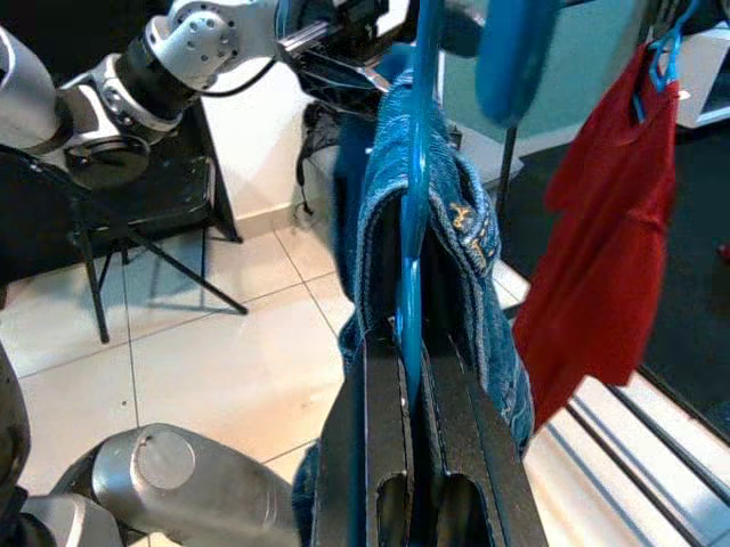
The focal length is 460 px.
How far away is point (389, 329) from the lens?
0.288ft

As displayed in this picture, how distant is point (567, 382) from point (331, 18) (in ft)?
1.533

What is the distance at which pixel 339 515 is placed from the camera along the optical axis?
0.200 feet

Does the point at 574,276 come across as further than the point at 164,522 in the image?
Yes

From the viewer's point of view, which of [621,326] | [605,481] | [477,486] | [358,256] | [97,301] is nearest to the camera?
[477,486]

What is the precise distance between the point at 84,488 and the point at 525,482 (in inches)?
16.04

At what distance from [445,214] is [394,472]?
0.169ft

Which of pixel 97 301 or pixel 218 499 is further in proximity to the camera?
pixel 97 301

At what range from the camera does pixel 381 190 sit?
3.67 inches

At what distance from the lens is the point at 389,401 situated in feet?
0.238

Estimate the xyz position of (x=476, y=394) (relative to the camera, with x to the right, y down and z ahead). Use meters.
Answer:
(0.018, 0.021, 0.077)

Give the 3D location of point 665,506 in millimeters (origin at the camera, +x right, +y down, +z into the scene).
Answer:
(551, 445, 852)

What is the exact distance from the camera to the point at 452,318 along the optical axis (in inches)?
4.18

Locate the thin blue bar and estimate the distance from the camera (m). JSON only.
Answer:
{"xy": [407, 285], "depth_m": 0.089}

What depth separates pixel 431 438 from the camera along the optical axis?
7.0 centimetres

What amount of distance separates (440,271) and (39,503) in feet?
1.180

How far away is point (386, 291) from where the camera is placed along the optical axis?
98mm

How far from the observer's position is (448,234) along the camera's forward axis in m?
0.095
